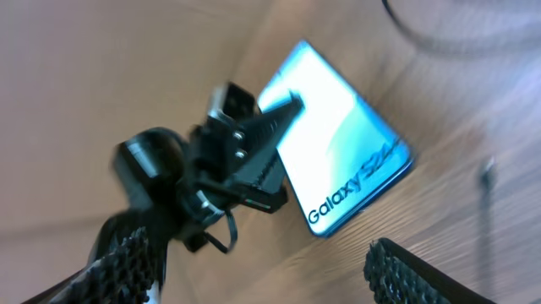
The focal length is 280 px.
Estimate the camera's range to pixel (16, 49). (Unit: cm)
38.7 cm
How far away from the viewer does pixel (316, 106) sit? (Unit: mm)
227 mm
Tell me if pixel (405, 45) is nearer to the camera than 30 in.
yes
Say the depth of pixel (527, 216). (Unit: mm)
275 mm
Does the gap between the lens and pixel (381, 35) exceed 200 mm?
yes
